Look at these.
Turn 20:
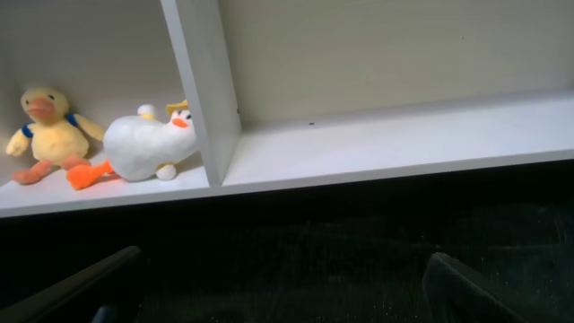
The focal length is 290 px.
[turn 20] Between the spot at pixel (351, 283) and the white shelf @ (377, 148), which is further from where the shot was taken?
white shelf @ (377, 148)
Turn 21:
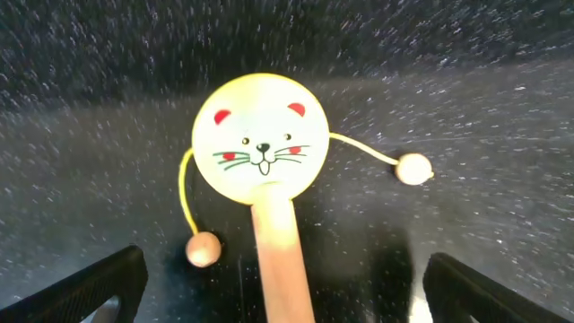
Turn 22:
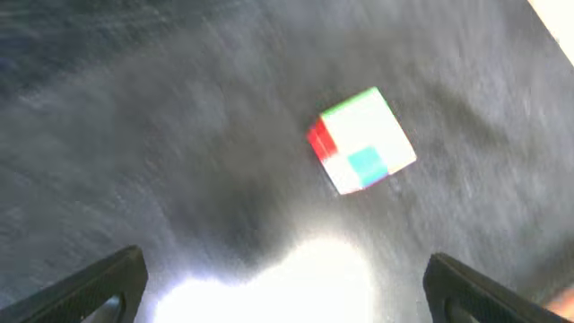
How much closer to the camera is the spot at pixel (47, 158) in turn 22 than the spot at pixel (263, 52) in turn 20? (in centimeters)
21
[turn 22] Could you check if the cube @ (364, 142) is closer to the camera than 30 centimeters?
yes
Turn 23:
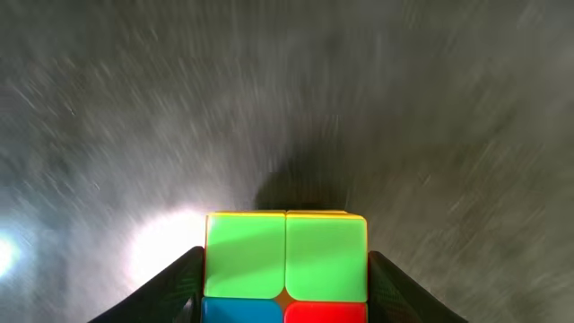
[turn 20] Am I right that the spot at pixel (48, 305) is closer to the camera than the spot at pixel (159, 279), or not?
yes
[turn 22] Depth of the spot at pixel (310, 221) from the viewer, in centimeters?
25
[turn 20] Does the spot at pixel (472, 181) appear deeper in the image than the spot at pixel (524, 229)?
yes
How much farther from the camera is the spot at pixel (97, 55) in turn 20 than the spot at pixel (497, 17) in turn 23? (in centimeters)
25
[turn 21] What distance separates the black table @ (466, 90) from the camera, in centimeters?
12
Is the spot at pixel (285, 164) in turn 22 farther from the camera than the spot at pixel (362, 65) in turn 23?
yes
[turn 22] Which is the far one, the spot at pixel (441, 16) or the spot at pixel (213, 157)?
spot at pixel (441, 16)
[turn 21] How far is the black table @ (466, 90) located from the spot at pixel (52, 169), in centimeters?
17
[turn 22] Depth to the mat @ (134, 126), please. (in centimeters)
24
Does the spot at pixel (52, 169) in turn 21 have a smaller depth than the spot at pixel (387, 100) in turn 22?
yes
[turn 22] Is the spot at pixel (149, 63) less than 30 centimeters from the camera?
yes
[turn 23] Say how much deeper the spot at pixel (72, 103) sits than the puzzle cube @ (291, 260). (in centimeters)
8
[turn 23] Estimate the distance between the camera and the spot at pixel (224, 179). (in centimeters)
17
